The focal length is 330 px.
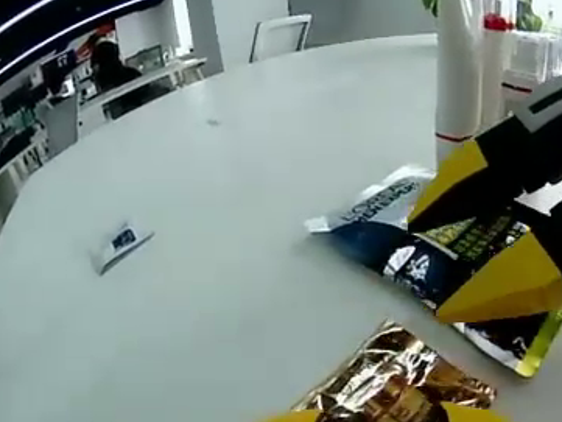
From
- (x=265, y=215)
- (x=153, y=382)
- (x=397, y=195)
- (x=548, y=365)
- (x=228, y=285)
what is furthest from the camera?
(x=265, y=215)

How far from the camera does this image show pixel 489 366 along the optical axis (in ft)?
0.356

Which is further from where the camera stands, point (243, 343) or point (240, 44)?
point (240, 44)

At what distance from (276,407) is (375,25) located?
317.1 centimetres

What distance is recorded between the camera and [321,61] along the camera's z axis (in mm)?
831

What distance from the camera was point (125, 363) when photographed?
16.3cm

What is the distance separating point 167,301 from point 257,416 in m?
0.101

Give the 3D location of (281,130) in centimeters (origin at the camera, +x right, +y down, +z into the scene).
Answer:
(-0.3, -9.9, 39.8)

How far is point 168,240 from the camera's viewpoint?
253 mm

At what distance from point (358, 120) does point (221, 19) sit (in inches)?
102.51

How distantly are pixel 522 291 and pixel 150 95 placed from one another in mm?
3371

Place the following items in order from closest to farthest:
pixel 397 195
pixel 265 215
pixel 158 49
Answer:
pixel 397 195
pixel 265 215
pixel 158 49

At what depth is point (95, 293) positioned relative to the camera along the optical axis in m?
0.224

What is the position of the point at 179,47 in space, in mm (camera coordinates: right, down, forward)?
(-1850, -2726, 4882)

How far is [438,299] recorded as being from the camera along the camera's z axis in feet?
0.469

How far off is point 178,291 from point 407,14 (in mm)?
2943

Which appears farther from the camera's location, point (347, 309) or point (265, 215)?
point (265, 215)

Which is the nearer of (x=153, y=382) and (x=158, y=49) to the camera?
(x=153, y=382)

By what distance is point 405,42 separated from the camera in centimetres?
104.6

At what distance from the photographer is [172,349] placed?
0.539ft

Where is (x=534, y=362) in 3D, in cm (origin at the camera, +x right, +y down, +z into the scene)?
(10.8, 6.5, 10.0)

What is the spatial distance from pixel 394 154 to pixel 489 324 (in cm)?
19.3

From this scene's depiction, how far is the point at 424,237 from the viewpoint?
17.9 centimetres
